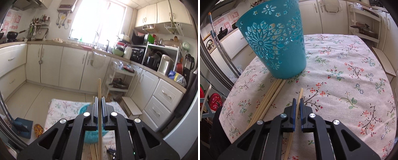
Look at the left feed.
Input: Estimate the camera's range to the surface at column 106, row 128. (Unit: cm) Roughly is fine.
Output: The surface at column 106, row 128 sits 7 centimeters from the camera.
Input: the depth at the surface at column 98, row 74? (Unit: cm) Roughly is fine.
Output: The range from the camera to the surface at column 98, row 74 is 122 centimeters.
Input: What depth does the camera see the white shelf trolley seen at column 118, row 80 at? (Unit: cm) Roughly is fine.
Output: From the look of it, the white shelf trolley seen at column 118, row 80 is 119 centimeters from the camera.
Input: Camera-to-cluttered counter seen at column 136, row 59 range? (Unit: cm) Roughly is fine.
Output: Measured from the camera, the cluttered counter seen at column 136, row 59 is 129 centimeters away.
Input: Estimate the distance from the camera to the surface at column 49, row 70. (Unit: cm) Roughly is fine.
Output: In this image, the depth of the surface at column 49, row 70 is roughly 103 centimeters.
Input: Is it the surface at column 117, row 66 or the surface at column 56, row 29 that's farther from the camera?
Output: Ranking the surface at column 117, row 66 and the surface at column 56, row 29 by depth, the farther comes out as the surface at column 56, row 29.
Input: The surface at column 66, row 60 is how far from the camera? (Unit: cm) Roughly is fine.
Output: Measured from the camera, the surface at column 66, row 60 is 103 centimeters away.
